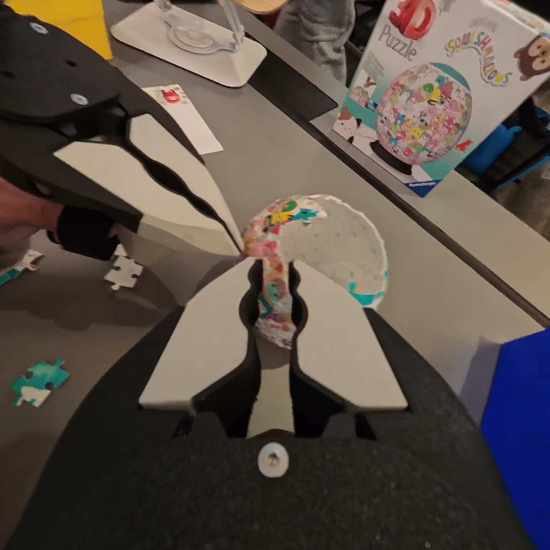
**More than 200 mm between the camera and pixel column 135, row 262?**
Yes.

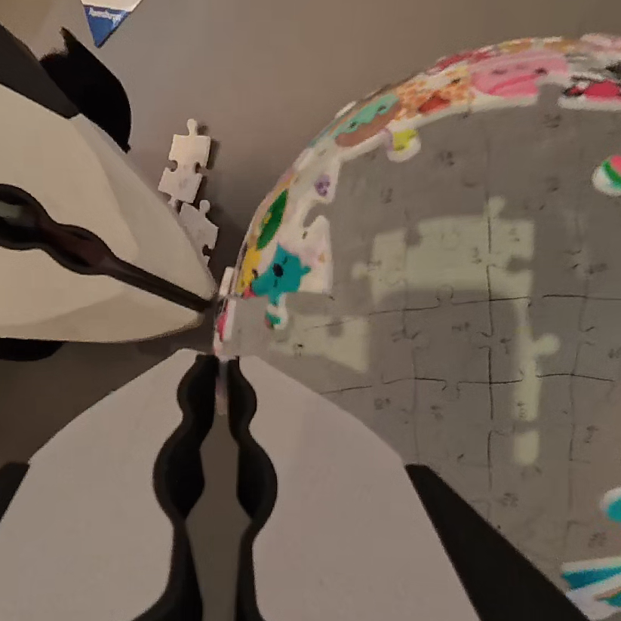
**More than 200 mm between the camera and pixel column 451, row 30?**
Yes.

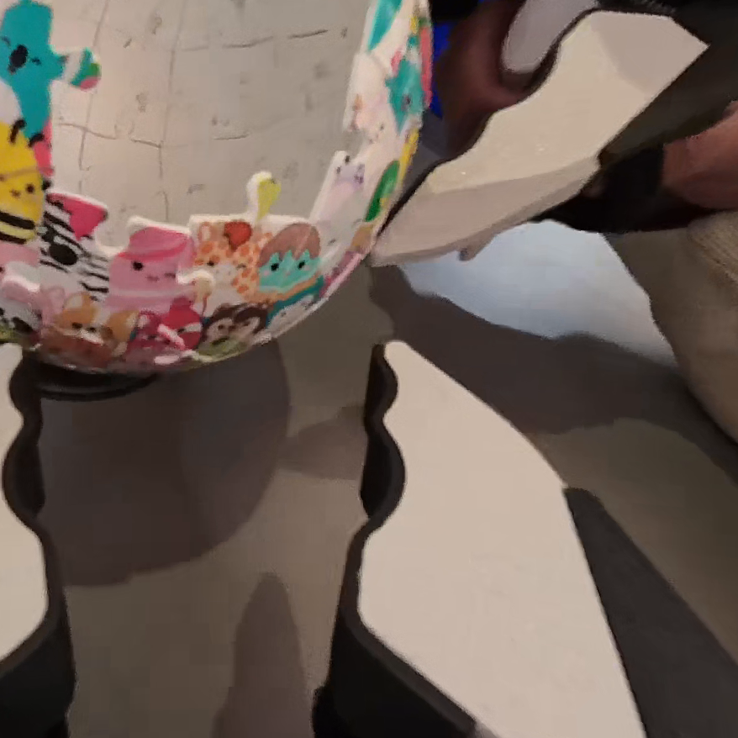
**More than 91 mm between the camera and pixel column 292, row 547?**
Yes.

